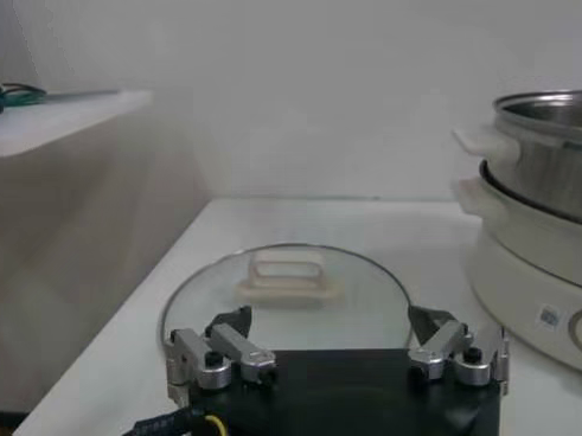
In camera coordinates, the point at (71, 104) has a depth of 50.6 cm.
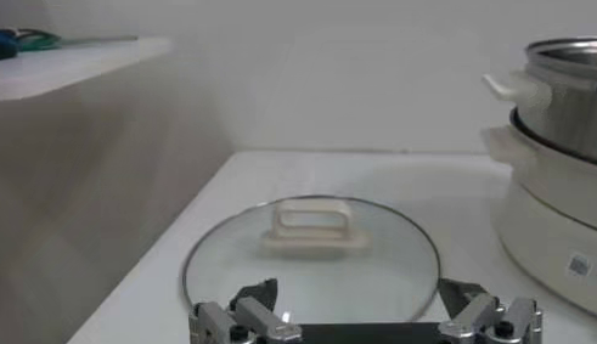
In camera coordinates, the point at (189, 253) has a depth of 47.8 cm.
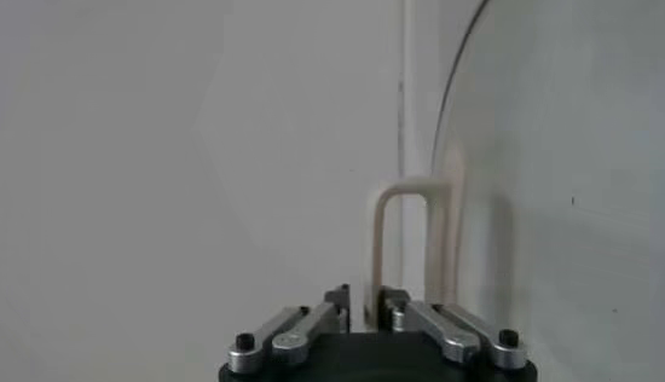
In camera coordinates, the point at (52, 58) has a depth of 51.2 cm.
